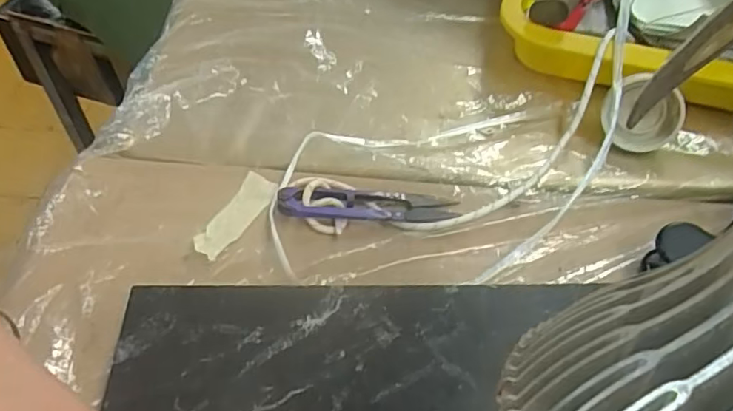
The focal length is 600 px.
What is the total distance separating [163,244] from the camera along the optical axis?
0.323 meters

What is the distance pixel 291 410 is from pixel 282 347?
29 mm

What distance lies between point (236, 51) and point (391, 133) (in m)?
0.131

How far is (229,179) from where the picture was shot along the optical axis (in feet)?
1.163

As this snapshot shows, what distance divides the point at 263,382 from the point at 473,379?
9.0 centimetres

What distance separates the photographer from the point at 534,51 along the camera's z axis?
0.399 meters

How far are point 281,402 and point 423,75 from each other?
0.789 ft

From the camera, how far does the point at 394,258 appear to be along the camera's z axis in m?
0.321

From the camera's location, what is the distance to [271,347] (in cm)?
26.7

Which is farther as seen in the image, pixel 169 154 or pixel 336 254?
pixel 169 154

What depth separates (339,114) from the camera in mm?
385

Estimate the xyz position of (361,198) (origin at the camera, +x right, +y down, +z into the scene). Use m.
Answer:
(-0.003, -0.004, 0.339)

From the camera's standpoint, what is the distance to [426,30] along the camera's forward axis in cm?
42.9

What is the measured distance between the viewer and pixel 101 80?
88.3cm

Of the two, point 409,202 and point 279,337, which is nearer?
point 279,337

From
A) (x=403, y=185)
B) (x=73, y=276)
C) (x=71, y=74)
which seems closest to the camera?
(x=73, y=276)

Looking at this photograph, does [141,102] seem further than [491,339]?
Yes

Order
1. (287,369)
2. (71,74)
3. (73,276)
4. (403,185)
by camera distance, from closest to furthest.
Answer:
(287,369), (73,276), (403,185), (71,74)

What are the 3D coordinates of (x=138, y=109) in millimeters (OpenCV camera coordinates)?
(-146, -62, 381)

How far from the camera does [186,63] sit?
40.9 cm

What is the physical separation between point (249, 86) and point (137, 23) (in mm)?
421

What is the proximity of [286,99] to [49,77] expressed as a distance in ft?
2.264

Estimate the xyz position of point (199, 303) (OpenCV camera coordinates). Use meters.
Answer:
(-0.079, 0.046, 0.283)
